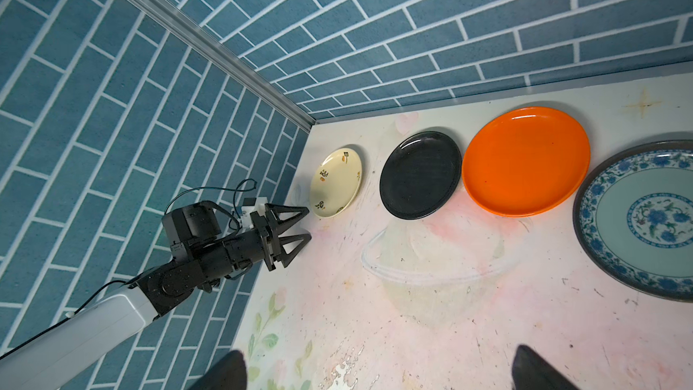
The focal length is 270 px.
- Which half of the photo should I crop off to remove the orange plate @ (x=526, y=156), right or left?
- Right.
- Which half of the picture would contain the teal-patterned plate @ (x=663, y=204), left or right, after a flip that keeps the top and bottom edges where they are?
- Left.
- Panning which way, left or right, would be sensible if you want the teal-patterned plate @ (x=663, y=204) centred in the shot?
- Right.
